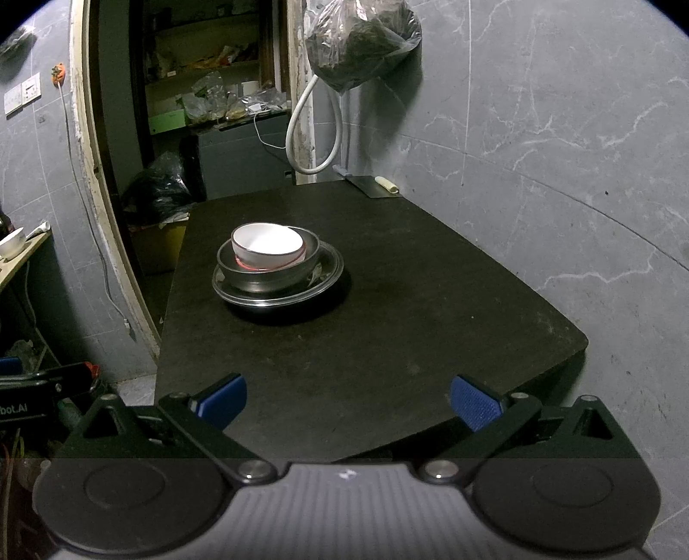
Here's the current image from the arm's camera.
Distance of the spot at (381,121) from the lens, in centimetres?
Its depth is about 70.8 centimetres.
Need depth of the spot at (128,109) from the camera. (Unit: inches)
Maybe 56.9 inches.
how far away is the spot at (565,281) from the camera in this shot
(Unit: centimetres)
I'd say 34.9 centimetres.
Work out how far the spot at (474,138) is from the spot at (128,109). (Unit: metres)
Roughly 2.173 metres.
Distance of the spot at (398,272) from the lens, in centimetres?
It's 43.4 centimetres away.
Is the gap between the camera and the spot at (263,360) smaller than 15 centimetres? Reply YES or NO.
NO
